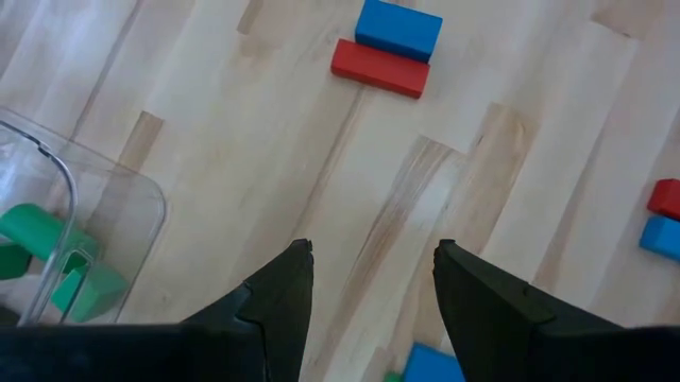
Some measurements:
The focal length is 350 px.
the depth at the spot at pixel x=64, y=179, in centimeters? 29.5 cm, roughly.
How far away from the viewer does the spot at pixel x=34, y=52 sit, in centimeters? 30.2 cm.
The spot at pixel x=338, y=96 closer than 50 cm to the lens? Yes.
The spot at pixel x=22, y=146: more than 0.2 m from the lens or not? Yes.
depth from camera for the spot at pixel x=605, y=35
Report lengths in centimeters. 27.1 cm from the camera.
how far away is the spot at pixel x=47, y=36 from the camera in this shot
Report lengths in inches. 11.9 in or so.
